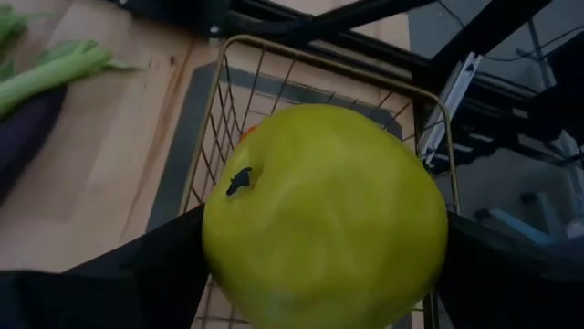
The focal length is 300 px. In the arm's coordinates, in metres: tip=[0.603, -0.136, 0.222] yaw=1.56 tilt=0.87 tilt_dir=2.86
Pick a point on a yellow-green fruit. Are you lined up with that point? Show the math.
Yellow-green fruit: pixel (325, 215)
Where the gripper would land if lowered vertically: (321, 218)
Gap right in the image ≈ -0.014 m
Gap up in the image ≈ -0.010 m
Image right, in the arm's axes = (cos(yaw), sin(yaw)) = (cos(1.56), sin(1.56)) = (0.011, 1.000)
Image up, in the arm's axes = (-sin(yaw), cos(yaw)) = (-1.000, 0.011)
Move = gap right × image right + gap up × image up = -0.014 × (0.011, 1.000) + (-0.010) × (-1.000, 0.011) = (0.010, -0.014) m
Goal = tip + move = (0.603, -0.136) + (0.010, -0.014) = (0.613, -0.150) m
Distance to move = √(0.010² + (-0.014)²) = 0.017 m
Lined up (within 0.02 m)? 0.017 < 0.02, so yes
